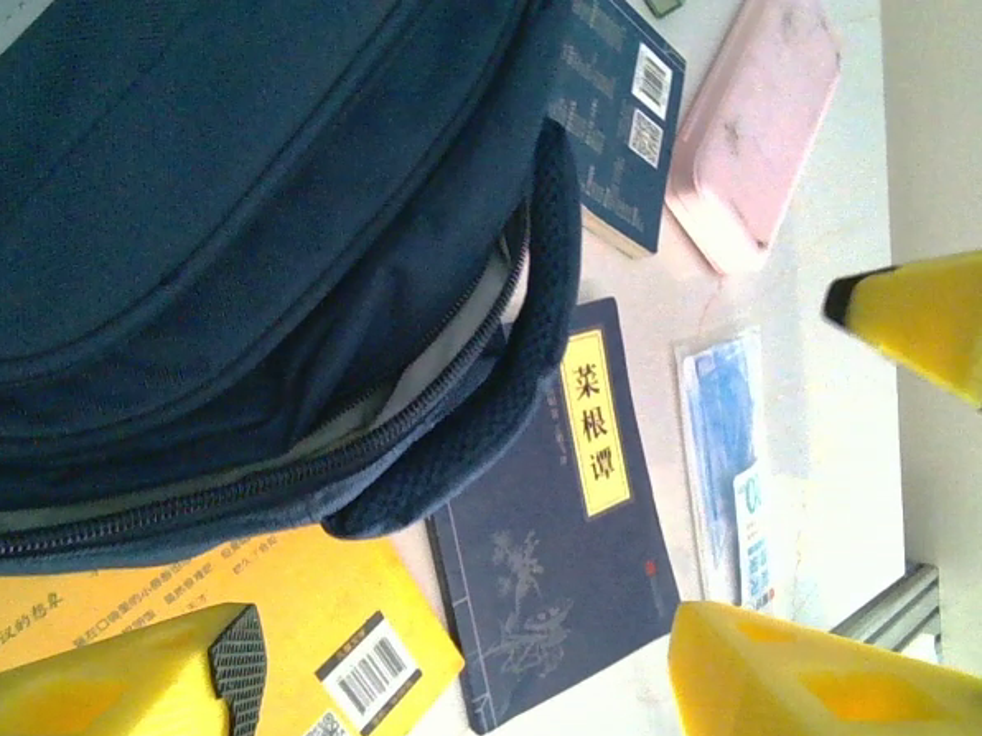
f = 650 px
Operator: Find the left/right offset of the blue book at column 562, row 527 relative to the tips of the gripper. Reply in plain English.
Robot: Taken left-right from the claw, the blue book at column 562, row 527 is located 2.0 inches to the right.
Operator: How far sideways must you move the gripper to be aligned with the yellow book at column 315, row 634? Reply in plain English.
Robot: The side offset from the fingertips to the yellow book at column 315, row 634 works out to 2.2 inches to the left.
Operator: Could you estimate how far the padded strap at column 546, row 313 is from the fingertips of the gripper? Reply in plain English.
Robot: Distance from the claw tips to the padded strap at column 546, row 313 is estimated at 4.7 inches.
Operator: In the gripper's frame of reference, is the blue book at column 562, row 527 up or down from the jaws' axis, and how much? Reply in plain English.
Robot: In the tool frame, the vertical correction needed to align with the blue book at column 562, row 527 is 5.0 inches down.
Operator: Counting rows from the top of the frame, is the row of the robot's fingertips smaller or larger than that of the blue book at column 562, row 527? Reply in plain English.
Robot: The row number is larger for the robot's fingertips.
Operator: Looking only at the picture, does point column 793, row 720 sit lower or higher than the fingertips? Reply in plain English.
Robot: In the picture, point column 793, row 720 appears lower than the fingertips.
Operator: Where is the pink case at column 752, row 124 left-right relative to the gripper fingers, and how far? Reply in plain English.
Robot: The left/right gap between the gripper fingers and the pink case at column 752, row 124 measures 6.9 inches to the right.
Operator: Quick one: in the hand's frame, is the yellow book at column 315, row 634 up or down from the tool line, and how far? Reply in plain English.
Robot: The up/down offset of the yellow book at column 315, row 634 from the tool axis, in the gripper's own frame, is 4.6 inches down.
